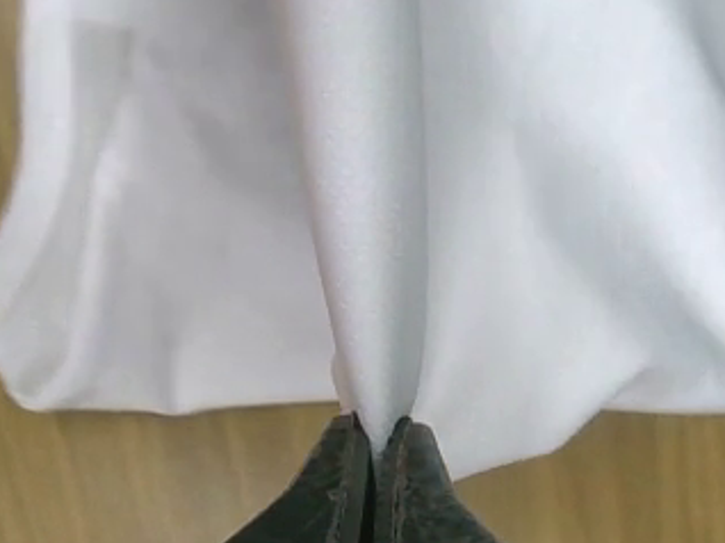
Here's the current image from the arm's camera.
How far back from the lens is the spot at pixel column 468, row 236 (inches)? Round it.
10 inches
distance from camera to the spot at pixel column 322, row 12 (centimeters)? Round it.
16 centimeters
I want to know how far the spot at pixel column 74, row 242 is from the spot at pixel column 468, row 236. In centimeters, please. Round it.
11 centimeters
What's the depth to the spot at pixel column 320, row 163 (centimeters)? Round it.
15 centimeters
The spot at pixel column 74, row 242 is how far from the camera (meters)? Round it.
0.25 meters
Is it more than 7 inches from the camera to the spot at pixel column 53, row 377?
yes
